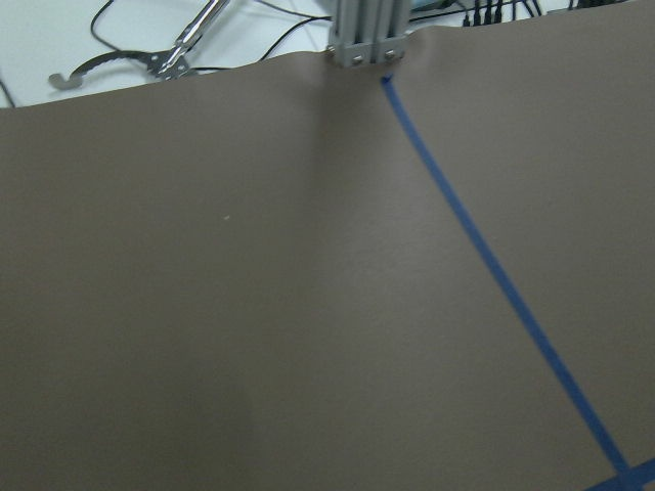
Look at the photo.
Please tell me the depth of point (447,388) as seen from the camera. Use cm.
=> 29.3 cm
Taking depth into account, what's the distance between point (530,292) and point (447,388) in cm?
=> 9.2 cm
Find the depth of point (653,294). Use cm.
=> 33.4 cm
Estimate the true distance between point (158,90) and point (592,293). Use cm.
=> 35.8 cm
